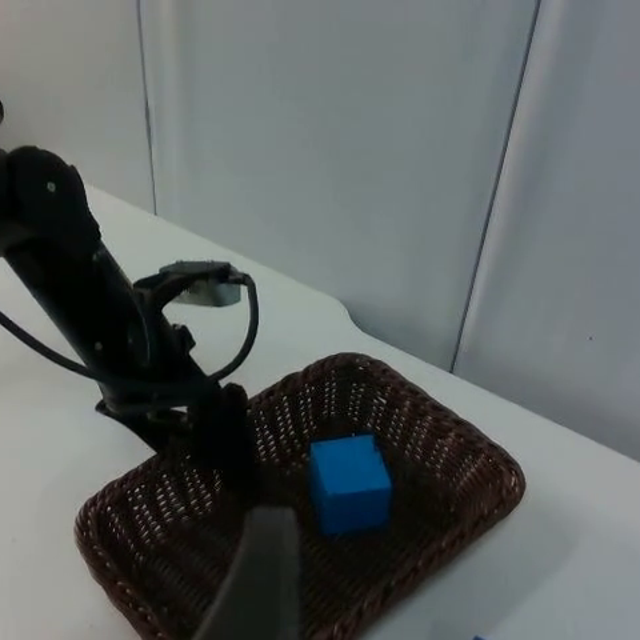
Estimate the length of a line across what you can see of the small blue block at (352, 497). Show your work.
Real size: about 6.8 cm
Opposite edges: (344, 439), (357, 530)
Size in the image = sqrt((357 - 344)^2 + (530 - 439)^2) = 92 px
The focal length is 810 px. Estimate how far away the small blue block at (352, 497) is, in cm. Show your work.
Depth = focal length * real size / size in the image = 810 * 6.8 / 92 = 59.9 cm
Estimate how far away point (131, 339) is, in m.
0.533
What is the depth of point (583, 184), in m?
0.624
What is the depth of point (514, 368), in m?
0.766
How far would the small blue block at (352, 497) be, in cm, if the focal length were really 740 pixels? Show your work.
Depth = focal length * real size / size in the image = 740 * 6.8 / 92 = 54.7 cm
